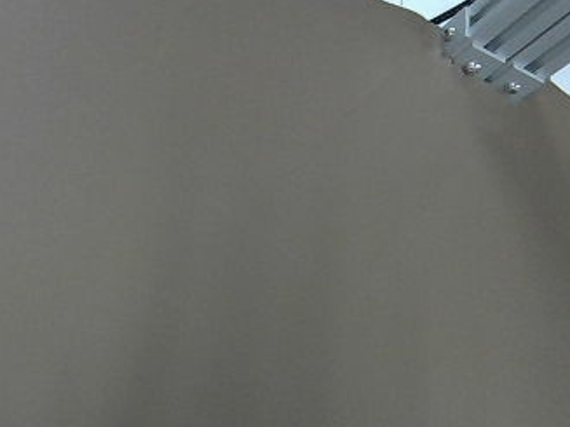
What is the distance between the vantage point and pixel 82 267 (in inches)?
13.14

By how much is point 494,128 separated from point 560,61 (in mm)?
55

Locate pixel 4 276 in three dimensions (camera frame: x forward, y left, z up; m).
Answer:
(0.314, 0.110, -0.025)

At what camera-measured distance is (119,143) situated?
1.223 feet

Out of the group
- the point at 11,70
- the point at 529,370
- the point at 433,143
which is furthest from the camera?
the point at 433,143

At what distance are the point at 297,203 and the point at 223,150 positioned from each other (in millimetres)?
46

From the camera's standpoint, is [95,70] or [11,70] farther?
[95,70]

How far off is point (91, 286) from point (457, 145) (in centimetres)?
25.8

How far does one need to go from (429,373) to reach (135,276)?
156 millimetres

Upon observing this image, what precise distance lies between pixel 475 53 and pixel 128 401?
0.315 m

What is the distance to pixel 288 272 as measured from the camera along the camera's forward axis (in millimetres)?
388

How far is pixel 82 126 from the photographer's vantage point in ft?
1.203

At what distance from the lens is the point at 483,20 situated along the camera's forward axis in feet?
1.614

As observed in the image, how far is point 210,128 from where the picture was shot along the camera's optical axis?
0.405 metres

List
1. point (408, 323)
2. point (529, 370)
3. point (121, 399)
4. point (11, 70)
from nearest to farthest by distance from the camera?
1. point (121, 399)
2. point (11, 70)
3. point (408, 323)
4. point (529, 370)

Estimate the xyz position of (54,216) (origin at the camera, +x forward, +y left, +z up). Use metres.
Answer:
(0.339, 0.097, -0.001)

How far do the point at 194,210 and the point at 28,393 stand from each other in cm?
11.8

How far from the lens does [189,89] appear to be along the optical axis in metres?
0.408

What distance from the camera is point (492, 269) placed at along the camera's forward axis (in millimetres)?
465

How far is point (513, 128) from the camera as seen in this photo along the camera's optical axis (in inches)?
20.93

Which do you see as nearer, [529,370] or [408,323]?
[408,323]

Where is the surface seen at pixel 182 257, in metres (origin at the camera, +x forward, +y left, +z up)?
(0.362, 0.046, -0.020)

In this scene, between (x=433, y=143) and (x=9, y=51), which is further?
(x=433, y=143)
